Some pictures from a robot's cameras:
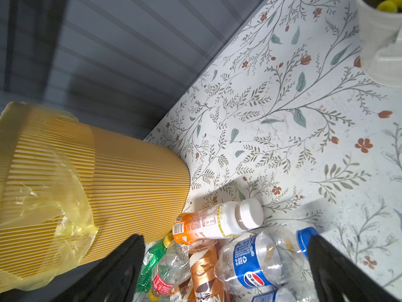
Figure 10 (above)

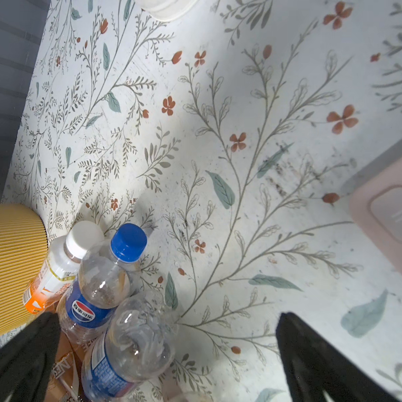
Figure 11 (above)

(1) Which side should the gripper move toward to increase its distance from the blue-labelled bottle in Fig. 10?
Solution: left
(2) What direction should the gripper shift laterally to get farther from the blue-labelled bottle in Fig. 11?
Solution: right
